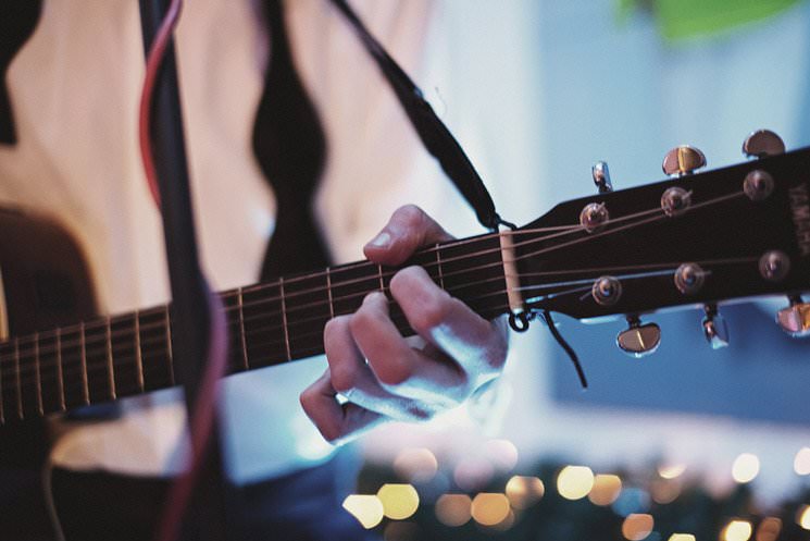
Let me know how far beyond the spot at <687, 160> the fret wire seen at <38, 373> sits along the viewing direction. (Unit: inches)

8in

What's the z-distance of the spot at <426, 381> from the camera? (Unit: inches)

22in

Work out how far the spot at <747, 196> is from the camera's viewpoint. (Unit: inches)

21in

How far off is the spot at <748, 224> from whoever took this picture? (Unit: inches)

21in

Measure the straight-line distance from the spot at <426, 381> to the fret wire seen at <38, 373>. (Unit: inches)

12in

